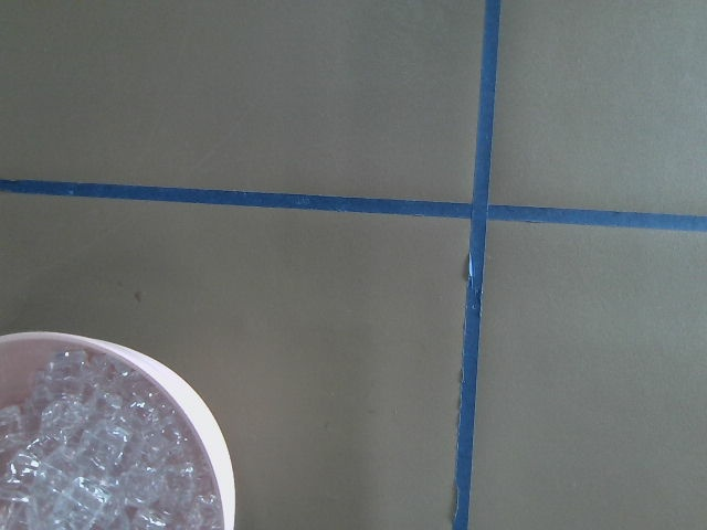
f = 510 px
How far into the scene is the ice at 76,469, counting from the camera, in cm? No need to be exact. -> 31 centimeters
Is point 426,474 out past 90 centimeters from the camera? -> no
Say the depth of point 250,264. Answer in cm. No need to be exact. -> 36 centimeters
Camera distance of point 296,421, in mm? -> 350 millimeters
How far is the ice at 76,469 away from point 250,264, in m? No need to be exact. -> 0.17 meters
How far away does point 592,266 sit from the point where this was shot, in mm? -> 341 millimeters
